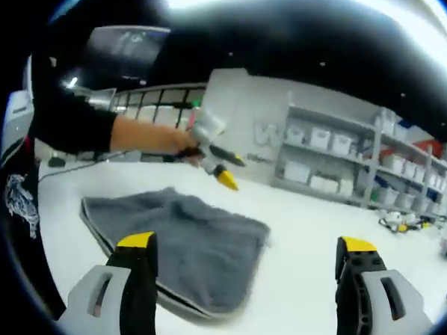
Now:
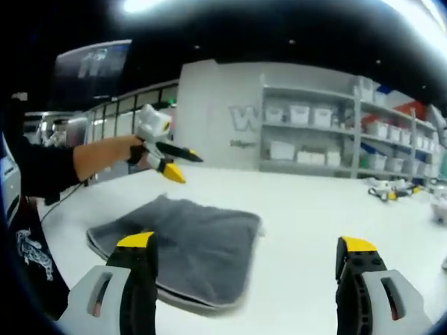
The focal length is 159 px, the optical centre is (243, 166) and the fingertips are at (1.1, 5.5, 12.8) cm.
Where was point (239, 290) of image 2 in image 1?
[239, 299]
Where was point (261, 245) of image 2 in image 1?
[267, 255]
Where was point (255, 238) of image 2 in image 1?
[261, 247]
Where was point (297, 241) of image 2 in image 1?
[306, 257]
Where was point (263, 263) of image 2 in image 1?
[268, 274]
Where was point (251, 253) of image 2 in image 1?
[256, 261]
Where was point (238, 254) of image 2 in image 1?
[241, 260]
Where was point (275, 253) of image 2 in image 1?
[281, 265]
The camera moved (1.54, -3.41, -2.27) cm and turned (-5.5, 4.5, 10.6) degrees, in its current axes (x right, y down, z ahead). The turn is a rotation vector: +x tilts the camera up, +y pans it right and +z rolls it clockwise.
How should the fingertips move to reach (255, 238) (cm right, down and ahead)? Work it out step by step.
Same point in image 1: (261, 247)
Lens distortion: too large to triangulate
Depth ≈ 34.4 cm
Right of the camera ≈ 2.8 cm
Down from the camera ≈ 16.8 cm
From the fingertips = (right, down, depth) - fingertips = (2.8, 16.8, 34.4) - (1.1, 5.5, 12.8) = (1.7, 11.3, 21.6) cm
Between the fingers? no
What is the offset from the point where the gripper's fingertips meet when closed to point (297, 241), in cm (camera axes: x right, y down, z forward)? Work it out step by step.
Same point in image 1: (306, 257)
Lens distortion: too large to triangulate
Depth ≈ 33.1 cm
Right of the camera ≈ 12.9 cm
Down from the camera ≈ 17.8 cm
From the fingertips = (right, down, depth) - fingertips = (12.9, 17.8, 33.1) - (1.1, 5.5, 12.8) = (11.8, 12.3, 20.3) cm
Between the fingers? no
